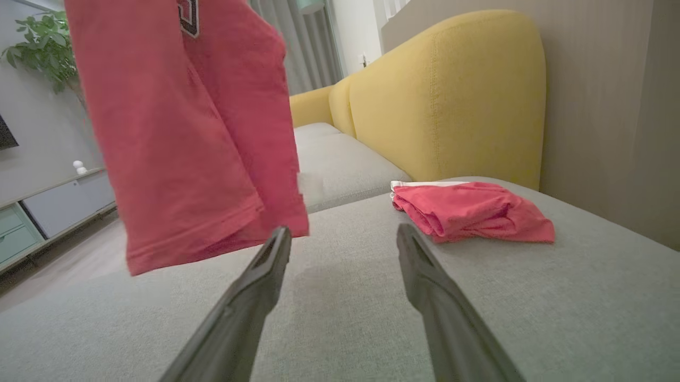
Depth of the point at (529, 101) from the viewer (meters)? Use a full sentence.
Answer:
The z-distance from the camera to the point at (529, 101) is 0.581 metres.
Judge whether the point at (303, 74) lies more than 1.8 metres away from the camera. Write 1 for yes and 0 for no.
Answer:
1
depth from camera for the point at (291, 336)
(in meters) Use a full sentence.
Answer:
The depth at the point at (291, 336) is 0.242 metres.
